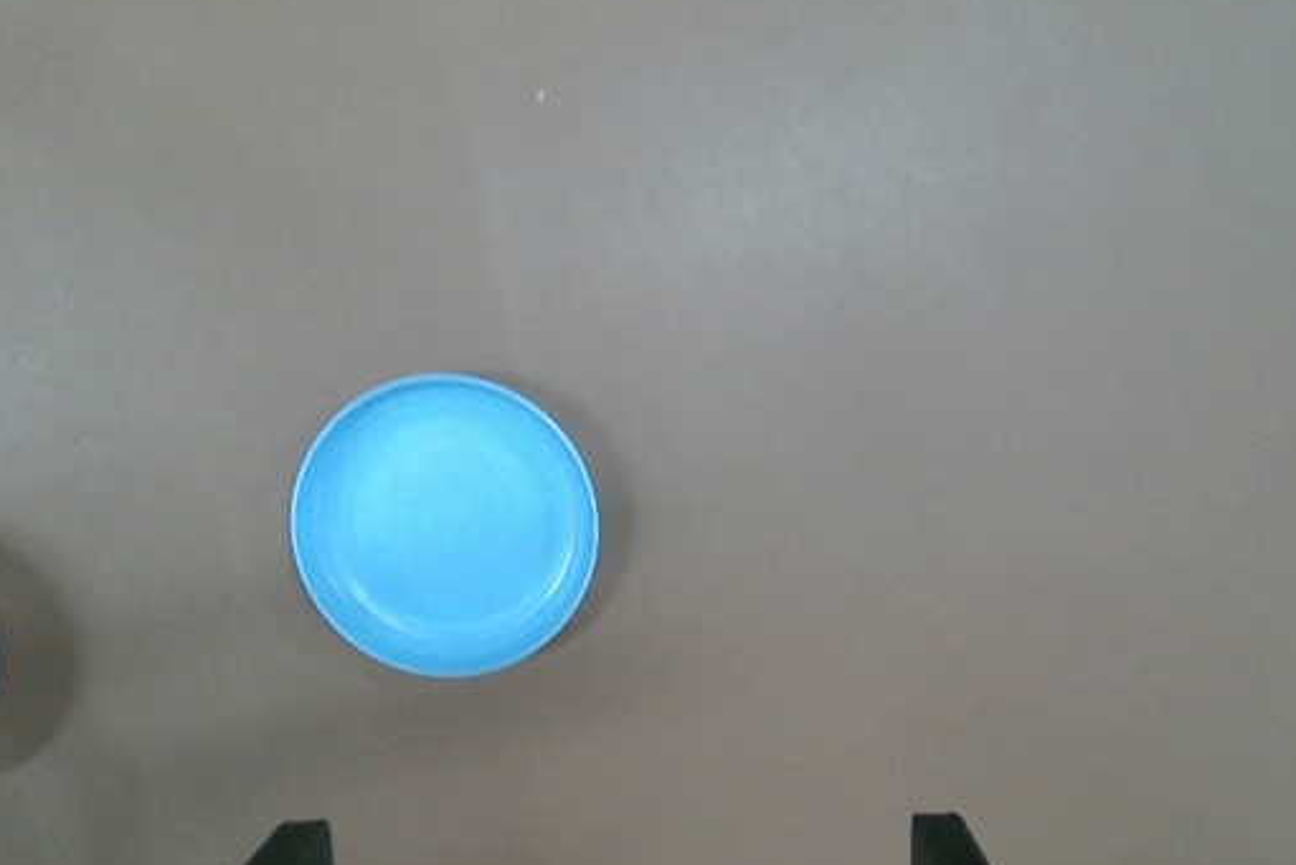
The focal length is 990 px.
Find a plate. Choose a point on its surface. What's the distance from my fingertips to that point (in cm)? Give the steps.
Where the fingertips would meet: pixel (623, 833), depth ≈ 16.4 cm
Plate: pixel (442, 495), depth ≈ 63.7 cm
Forward = object depth - fingertip depth = 63.7 - 16.4 = 47.3 cm
Right of the fingertips ≈ -14.9 cm
Down from the fingertips ≈ -4.7 cm
Distance = √(forward² + right² + down²) = √(47.3² + (-14.9)² + (-4.7)²) = 49.8 cm
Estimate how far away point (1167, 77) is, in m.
0.622
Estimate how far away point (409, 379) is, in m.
0.617
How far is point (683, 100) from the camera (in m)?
0.617
